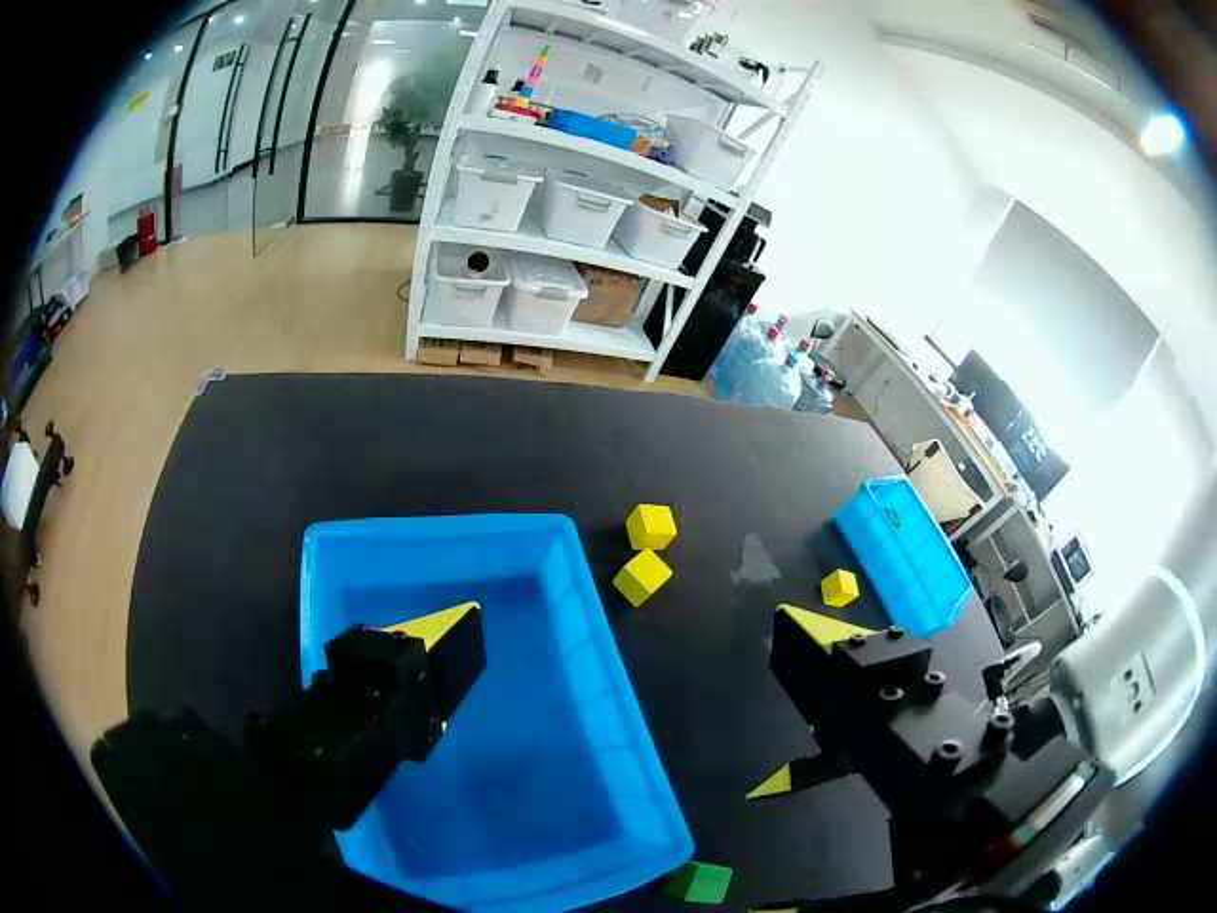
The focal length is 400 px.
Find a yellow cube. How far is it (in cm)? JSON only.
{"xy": [643, 571], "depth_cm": 30.0}
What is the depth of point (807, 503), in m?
0.50
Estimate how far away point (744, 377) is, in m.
1.84
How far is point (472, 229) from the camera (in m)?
1.10
